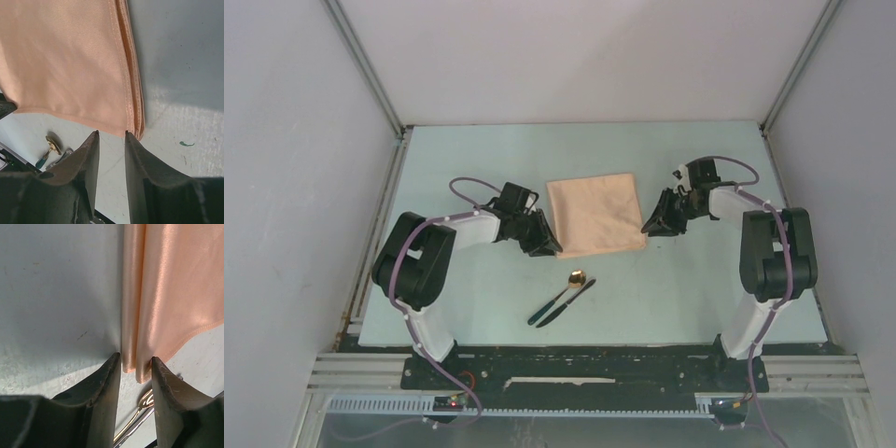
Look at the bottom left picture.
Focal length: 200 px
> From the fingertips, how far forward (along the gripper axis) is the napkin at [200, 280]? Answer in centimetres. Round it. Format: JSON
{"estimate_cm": 6}
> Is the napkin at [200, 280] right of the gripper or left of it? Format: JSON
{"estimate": "right"}
